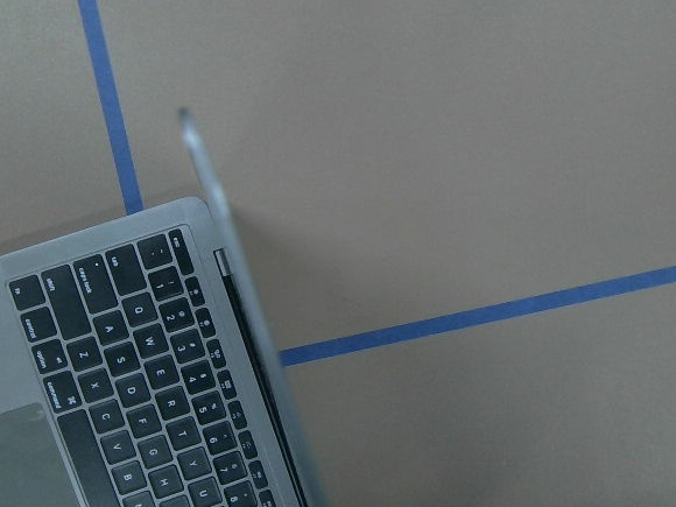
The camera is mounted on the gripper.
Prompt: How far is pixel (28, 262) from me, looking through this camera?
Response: approximately 31.0 cm

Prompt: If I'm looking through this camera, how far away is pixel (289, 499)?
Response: approximately 31.9 cm

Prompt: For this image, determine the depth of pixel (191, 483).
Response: approximately 31.5 cm

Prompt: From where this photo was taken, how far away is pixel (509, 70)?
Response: approximately 31.7 cm

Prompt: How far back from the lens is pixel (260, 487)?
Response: approximately 31.7 cm

